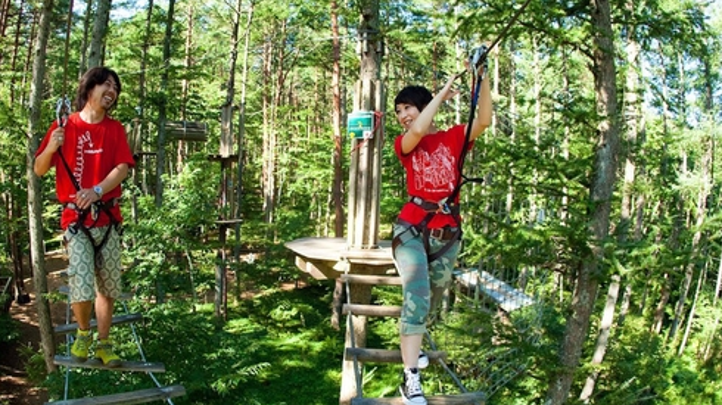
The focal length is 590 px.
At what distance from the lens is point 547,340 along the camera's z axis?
30.7 feet

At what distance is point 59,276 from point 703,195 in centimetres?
1849

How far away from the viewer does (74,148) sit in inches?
124

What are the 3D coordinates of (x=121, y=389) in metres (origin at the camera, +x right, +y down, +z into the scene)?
(-2.60, 2.03, 6.30)

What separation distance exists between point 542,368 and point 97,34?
6184 mm

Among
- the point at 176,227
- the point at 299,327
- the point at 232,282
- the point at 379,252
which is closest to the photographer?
the point at 379,252

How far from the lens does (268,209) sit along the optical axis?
19.2 meters

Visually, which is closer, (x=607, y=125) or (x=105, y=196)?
(x=105, y=196)

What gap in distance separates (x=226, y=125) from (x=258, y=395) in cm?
493

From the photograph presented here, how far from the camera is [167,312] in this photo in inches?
297

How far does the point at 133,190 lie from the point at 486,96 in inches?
348

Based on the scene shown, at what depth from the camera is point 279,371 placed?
11.6m

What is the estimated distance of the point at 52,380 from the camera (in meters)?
6.19

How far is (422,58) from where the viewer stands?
17.7 m

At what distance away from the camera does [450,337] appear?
956 cm

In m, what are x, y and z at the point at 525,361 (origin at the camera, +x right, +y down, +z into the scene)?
(1.79, 1.75, 6.64)

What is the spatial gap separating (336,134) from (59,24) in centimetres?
865

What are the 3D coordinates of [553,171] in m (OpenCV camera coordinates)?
(1.84, -0.30, 5.82)

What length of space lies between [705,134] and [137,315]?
63.7 ft

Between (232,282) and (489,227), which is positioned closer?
(489,227)

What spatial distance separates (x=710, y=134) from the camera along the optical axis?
18.5 metres

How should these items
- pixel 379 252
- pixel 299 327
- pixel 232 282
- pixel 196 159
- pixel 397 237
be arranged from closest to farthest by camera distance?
pixel 397 237 → pixel 379 252 → pixel 196 159 → pixel 299 327 → pixel 232 282

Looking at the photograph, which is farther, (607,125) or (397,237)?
(607,125)
